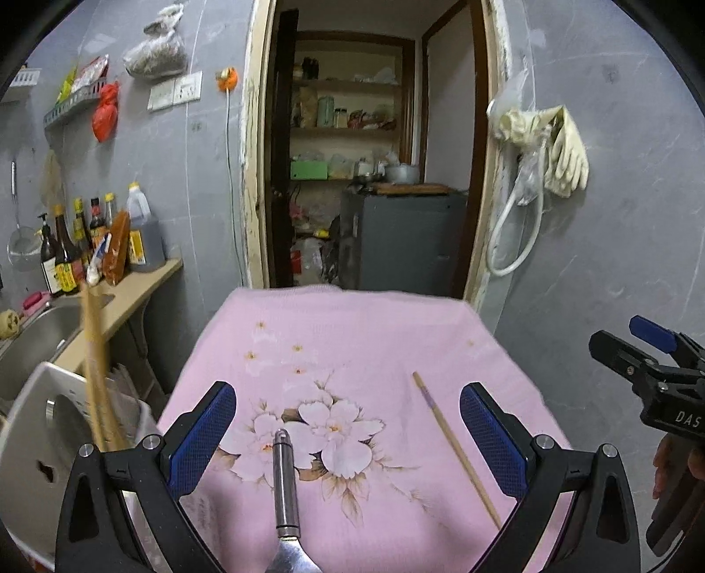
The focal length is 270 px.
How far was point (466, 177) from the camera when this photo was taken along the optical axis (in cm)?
110.2

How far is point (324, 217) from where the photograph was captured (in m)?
1.935

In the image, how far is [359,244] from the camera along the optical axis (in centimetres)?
113.6

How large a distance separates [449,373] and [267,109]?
2.573ft

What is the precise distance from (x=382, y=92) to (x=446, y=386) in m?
2.106

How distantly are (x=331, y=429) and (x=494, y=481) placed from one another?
18.2 centimetres

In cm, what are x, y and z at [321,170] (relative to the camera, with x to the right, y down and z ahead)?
(-17.8, -91.5, 164.7)

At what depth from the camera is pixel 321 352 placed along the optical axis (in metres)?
0.369

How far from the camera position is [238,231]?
0.682 metres

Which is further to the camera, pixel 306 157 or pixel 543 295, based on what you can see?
pixel 306 157

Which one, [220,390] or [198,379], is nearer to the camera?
[220,390]

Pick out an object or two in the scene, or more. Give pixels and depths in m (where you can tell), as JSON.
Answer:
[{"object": "peeler", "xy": [285, 494], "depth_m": 0.193}, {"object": "pink floral cloth", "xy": [353, 344], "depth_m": 0.390}, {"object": "white perforated plastic basket", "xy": [27, 423]}]

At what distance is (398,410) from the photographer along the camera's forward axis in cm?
29.0

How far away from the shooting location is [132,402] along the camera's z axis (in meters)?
0.112

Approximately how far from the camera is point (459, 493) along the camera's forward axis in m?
0.195

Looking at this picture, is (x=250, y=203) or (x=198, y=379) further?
(x=250, y=203)

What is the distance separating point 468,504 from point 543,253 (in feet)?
2.432

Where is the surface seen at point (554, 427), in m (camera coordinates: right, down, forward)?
(0.264, 0.153, 0.247)
